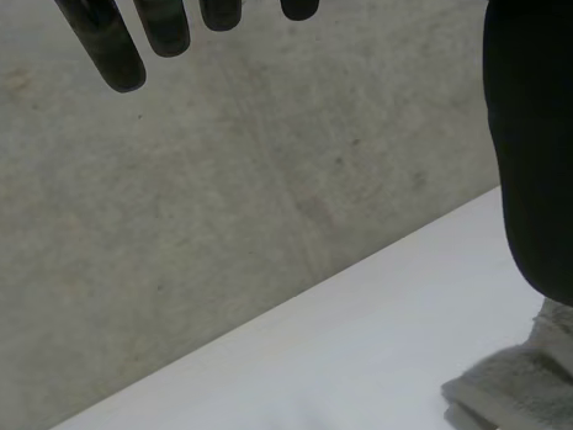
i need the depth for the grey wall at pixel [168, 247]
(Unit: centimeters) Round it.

66 centimeters.

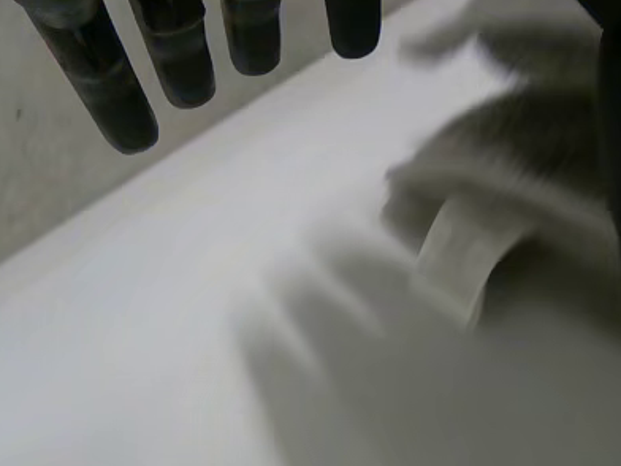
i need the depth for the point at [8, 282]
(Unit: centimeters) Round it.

55 centimeters.

